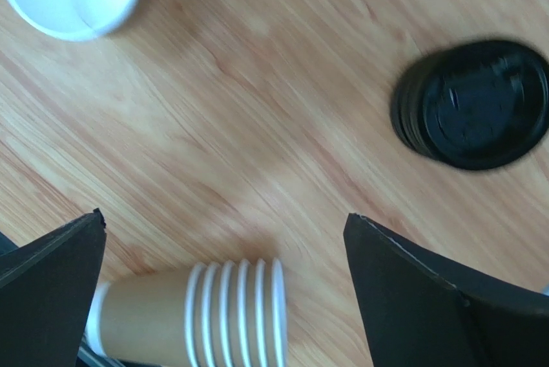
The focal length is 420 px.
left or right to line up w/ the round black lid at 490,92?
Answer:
From what I can see, right.
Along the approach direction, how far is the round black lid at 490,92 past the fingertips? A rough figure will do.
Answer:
Approximately 147 millimeters.
